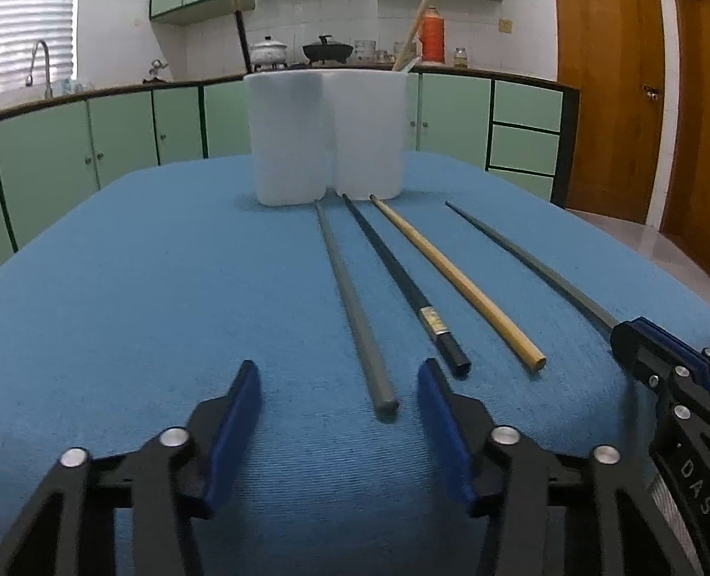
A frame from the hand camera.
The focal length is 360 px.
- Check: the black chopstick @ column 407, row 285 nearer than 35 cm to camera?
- yes
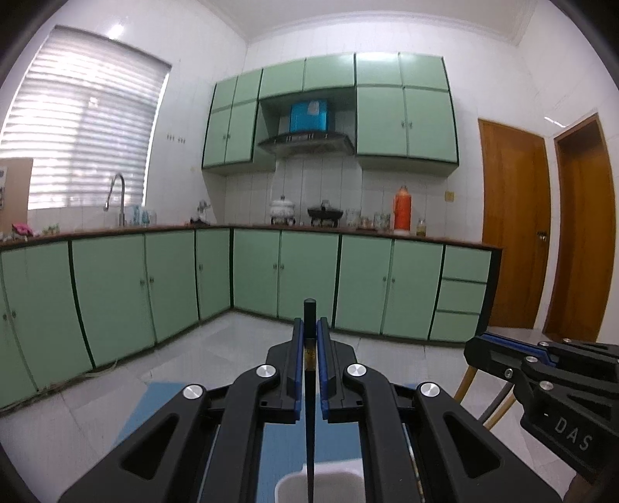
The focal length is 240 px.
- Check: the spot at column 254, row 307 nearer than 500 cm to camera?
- yes
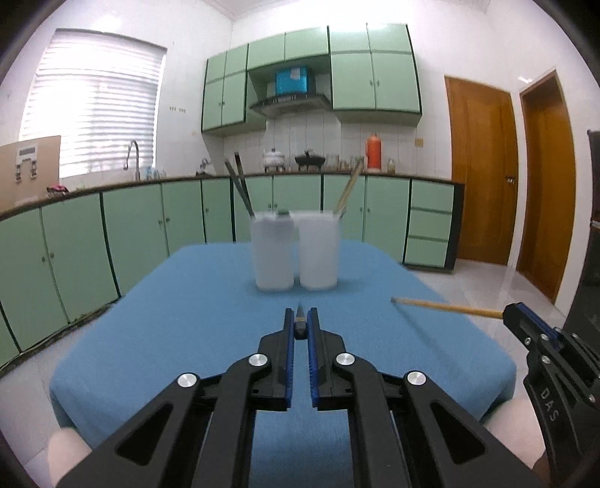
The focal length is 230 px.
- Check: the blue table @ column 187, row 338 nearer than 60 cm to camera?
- yes
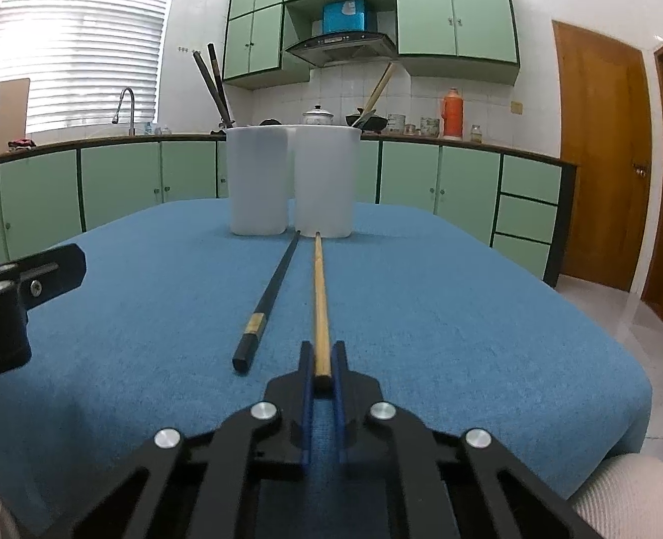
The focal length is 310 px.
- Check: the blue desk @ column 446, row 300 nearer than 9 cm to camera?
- no
